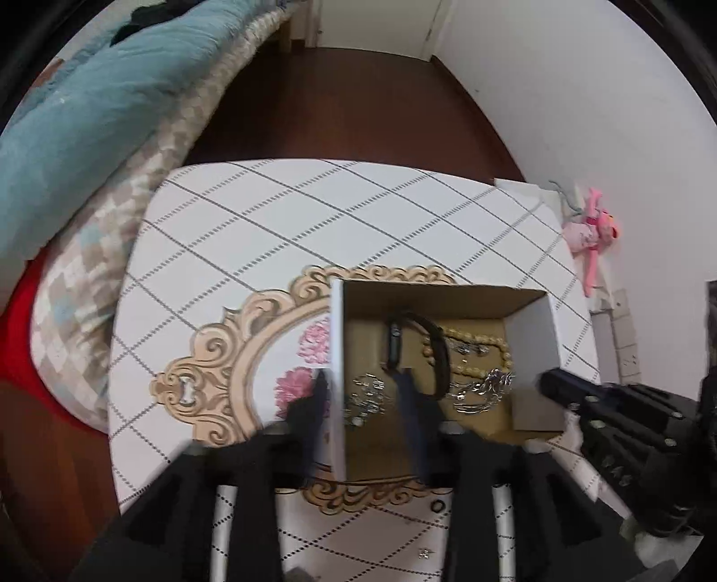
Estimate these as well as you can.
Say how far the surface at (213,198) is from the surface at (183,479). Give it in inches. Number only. 11
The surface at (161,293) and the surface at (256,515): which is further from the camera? surface at (161,293)
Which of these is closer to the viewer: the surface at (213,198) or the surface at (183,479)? surface at (183,479)
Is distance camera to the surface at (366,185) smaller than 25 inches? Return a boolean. True
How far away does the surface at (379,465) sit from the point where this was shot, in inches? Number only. 6
